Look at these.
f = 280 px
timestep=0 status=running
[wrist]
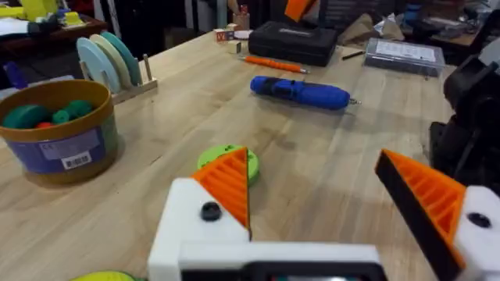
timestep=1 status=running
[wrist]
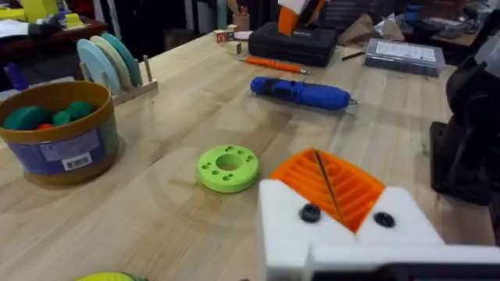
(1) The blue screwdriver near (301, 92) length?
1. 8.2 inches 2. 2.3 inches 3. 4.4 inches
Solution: 1
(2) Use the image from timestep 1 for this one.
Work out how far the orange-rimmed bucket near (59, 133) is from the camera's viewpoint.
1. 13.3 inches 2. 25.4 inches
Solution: 1
